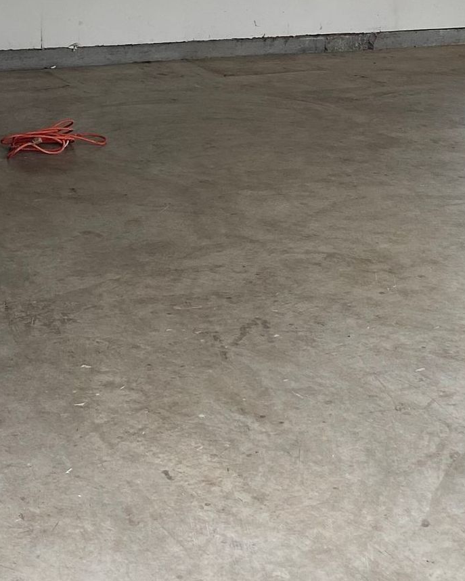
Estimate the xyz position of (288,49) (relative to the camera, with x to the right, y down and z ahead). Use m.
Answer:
(0.36, -1.55, 8.45)

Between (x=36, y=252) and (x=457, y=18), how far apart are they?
539 centimetres

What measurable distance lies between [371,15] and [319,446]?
6.04m

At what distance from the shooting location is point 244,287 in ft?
13.6

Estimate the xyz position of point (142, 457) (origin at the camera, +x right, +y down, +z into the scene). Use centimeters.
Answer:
(-20, 38, 304)

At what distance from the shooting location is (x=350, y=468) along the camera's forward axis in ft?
9.80

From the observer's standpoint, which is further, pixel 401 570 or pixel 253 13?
pixel 253 13

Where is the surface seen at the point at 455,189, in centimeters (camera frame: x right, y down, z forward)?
(91, -41, 529)

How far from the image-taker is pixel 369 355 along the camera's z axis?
3.62 m

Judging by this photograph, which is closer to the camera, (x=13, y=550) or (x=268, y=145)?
(x=13, y=550)

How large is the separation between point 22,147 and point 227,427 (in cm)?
282

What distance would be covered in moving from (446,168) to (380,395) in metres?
2.44

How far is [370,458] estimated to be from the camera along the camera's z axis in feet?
9.95

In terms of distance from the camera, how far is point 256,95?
23.2 ft

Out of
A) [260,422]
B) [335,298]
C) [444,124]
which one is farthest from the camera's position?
[444,124]

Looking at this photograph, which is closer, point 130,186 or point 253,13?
point 130,186

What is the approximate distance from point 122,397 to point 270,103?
12.4ft

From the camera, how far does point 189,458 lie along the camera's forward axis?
304cm

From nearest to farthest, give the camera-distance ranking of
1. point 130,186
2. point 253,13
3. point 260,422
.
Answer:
1. point 260,422
2. point 130,186
3. point 253,13

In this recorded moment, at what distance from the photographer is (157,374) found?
3.49 m

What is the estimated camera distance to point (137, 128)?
6.22 metres

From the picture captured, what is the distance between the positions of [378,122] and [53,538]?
4164 mm

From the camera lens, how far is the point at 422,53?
340 inches
